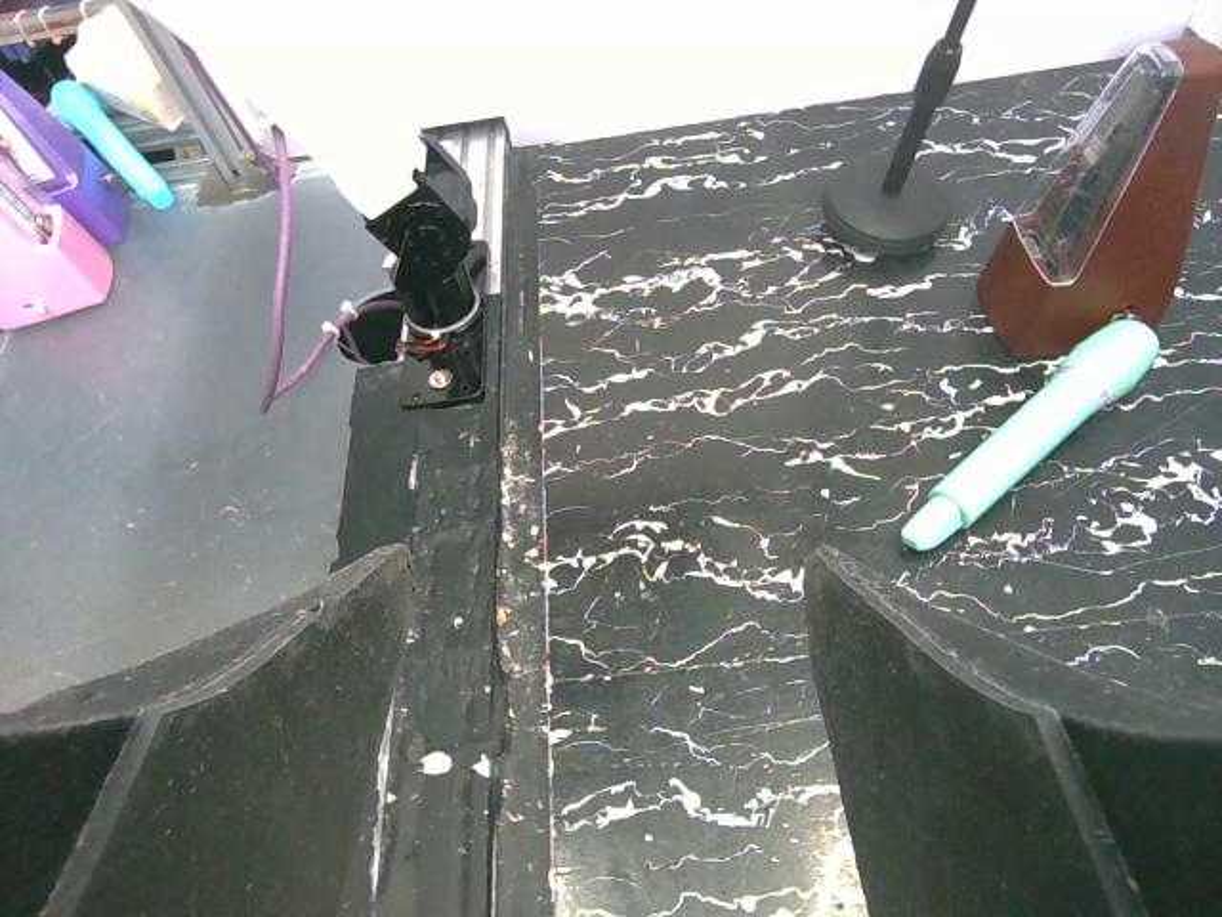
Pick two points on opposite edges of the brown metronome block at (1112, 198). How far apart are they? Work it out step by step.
True span ≈ 10.1 cm
Opposite edges: (1054, 161), (1186, 245)
Span in the image = √((1186 − 1054)² + (245 − 161)²) = 156 px
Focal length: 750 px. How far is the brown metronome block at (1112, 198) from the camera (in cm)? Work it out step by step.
Depth = focal length × true span / span in the image = 750 × 10.1 / 156 = 48.6 cm
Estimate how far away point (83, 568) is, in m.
0.560
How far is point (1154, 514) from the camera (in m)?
0.474
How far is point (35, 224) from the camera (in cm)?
70.6
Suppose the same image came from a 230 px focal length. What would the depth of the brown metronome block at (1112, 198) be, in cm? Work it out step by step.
Depth = focal length × true span / span in the image = 230 × 10.1 / 156 = 14.9 cm
